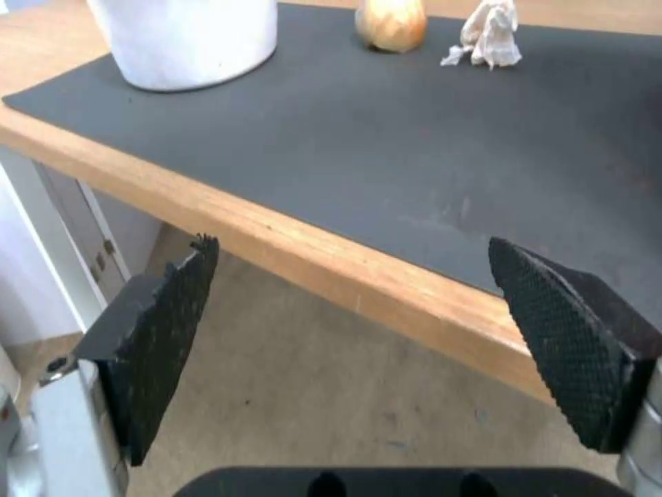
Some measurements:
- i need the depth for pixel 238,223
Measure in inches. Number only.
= 9.2
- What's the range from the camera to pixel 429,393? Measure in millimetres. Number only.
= 981
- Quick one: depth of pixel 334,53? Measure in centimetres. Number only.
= 41.4
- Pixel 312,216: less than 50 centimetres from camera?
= Yes.
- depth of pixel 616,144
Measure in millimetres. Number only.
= 259
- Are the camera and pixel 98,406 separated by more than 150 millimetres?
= No.
